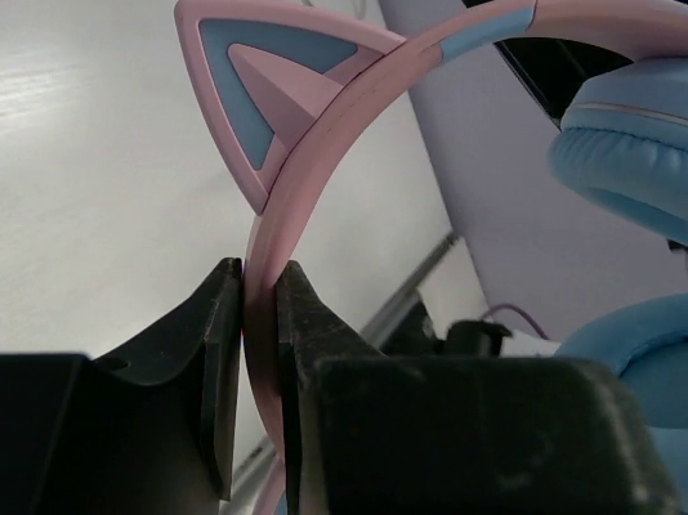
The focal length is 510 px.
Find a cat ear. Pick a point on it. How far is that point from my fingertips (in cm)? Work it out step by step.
Where the fingertips would meet: at (259, 268), depth ≈ 14.9 cm
Cat ear: at (268, 61), depth ≈ 11.7 cm
Forward = object depth - fingertip depth = 11.7 - 14.9 = -3.2 cm
Right of the fingertips ≈ 0.3 cm
Down from the fingertips ≈ -5.2 cm
Straight-line distance = √(forward² + right² + down²) = √((-3.2)² + 0.3² + (-5.2)²) = 6.1 cm
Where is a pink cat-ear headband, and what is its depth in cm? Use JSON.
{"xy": [291, 77], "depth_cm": 11.8}
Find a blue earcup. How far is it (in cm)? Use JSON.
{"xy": [620, 147], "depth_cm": 12.8}
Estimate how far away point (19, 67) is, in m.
0.370
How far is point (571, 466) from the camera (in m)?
0.030
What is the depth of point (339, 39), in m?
0.117
